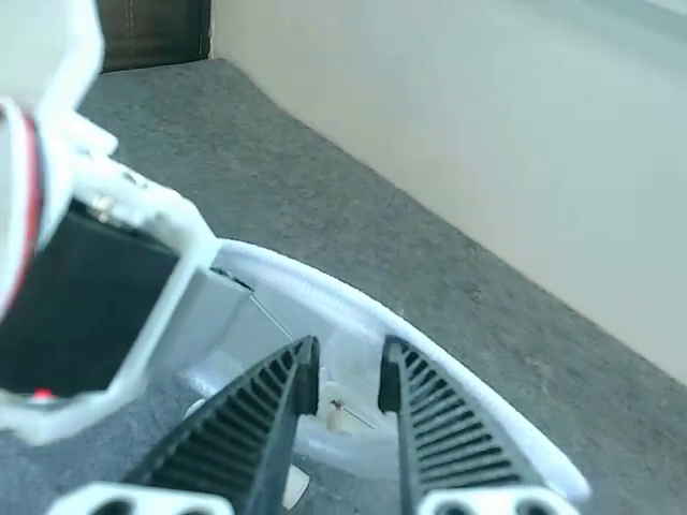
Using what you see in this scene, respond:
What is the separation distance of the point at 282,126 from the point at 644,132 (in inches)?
15.49

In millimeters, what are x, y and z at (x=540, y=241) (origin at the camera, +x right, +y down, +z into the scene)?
(171, -15, 450)

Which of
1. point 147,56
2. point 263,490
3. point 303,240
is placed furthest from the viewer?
point 147,56

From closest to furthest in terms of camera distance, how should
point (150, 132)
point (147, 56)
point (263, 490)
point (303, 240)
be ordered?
point (263, 490) < point (303, 240) < point (150, 132) < point (147, 56)

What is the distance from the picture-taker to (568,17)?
353mm

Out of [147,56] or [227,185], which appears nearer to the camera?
[227,185]

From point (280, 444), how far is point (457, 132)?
411 millimetres

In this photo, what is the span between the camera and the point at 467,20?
40.7cm

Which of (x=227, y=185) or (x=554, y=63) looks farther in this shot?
(x=227, y=185)

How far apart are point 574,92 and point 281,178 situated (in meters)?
0.286

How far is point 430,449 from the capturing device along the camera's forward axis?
8.9 cm

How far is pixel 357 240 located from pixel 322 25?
23.9cm

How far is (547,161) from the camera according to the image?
41.3cm

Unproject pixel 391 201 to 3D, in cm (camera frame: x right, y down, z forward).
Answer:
(3.8, -6.2, 52.4)

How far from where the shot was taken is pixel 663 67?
32.7 cm

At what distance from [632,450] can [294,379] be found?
340 millimetres

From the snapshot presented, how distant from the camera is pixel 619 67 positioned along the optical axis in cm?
34.6

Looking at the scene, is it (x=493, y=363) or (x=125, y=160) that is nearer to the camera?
(x=493, y=363)

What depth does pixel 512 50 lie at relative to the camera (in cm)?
39.2

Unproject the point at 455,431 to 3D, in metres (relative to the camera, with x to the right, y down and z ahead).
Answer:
(0.019, 0.033, 0.093)

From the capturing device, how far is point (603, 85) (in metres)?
0.358

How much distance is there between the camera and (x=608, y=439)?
0.354 m

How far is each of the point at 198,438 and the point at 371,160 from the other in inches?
19.10
